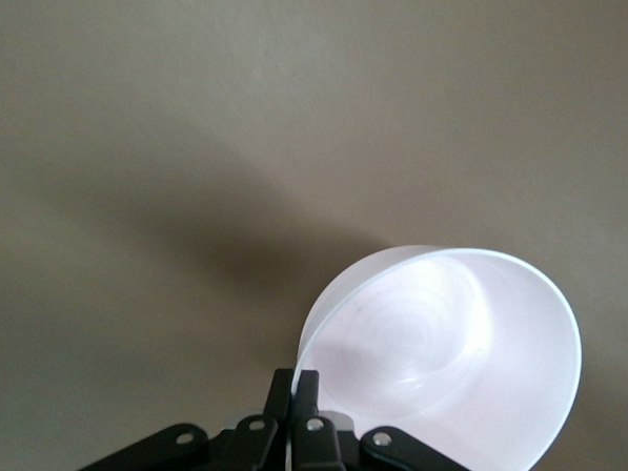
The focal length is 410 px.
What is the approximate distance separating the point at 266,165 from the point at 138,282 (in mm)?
111

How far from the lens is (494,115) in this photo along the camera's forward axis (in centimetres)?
26.5

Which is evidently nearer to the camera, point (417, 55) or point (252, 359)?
point (417, 55)

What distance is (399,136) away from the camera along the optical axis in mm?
260

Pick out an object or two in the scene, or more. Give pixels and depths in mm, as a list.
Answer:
- pink bowl (454, 367): 200 mm

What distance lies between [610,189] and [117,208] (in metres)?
0.339

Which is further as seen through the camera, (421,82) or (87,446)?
(87,446)

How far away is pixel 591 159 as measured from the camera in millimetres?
284

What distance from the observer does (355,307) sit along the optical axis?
19.3 centimetres

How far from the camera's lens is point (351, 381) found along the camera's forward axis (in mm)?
199

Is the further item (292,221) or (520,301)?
(292,221)

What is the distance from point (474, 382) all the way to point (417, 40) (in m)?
0.196

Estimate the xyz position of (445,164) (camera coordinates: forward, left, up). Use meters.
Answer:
(0.269, -0.087, 0.047)

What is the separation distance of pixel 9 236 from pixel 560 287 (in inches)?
14.86

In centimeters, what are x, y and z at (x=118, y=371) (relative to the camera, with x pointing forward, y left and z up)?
(27.4, 13.2, -9.2)

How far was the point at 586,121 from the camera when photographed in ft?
0.903

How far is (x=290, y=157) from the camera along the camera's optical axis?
0.254 meters

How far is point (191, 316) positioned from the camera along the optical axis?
27.2 cm
